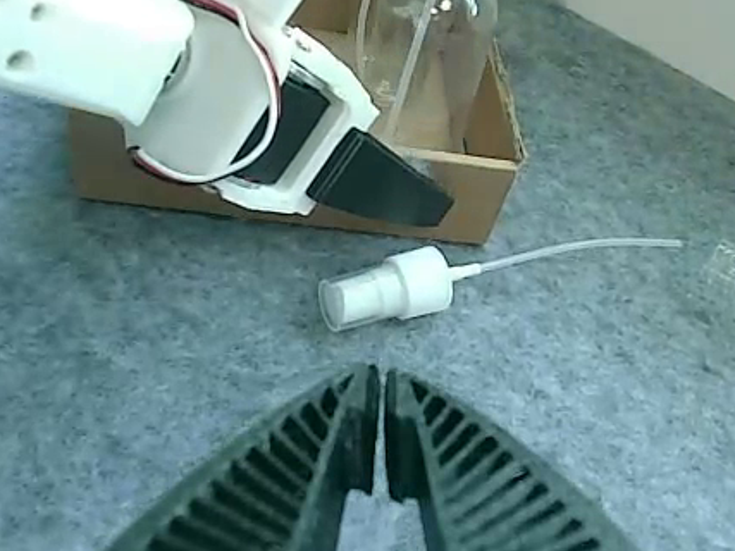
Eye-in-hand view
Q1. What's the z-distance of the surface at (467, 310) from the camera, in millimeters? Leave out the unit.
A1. 277

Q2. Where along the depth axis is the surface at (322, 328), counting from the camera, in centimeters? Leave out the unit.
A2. 26.1

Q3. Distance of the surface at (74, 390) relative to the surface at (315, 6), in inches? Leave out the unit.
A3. 9.4

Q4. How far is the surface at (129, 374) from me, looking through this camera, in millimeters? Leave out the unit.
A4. 237

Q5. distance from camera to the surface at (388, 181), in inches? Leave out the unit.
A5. 9.4

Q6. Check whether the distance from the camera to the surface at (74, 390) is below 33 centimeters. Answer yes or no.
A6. yes

